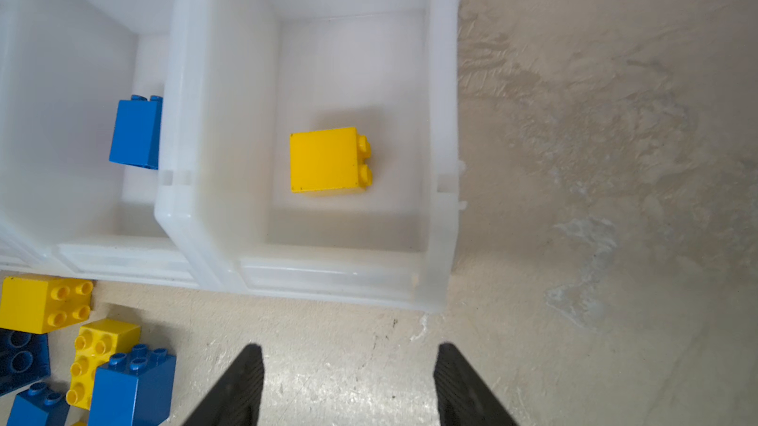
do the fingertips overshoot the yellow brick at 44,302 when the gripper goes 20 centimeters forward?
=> yes
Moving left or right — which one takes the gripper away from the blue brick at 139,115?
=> right
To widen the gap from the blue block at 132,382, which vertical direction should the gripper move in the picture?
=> up
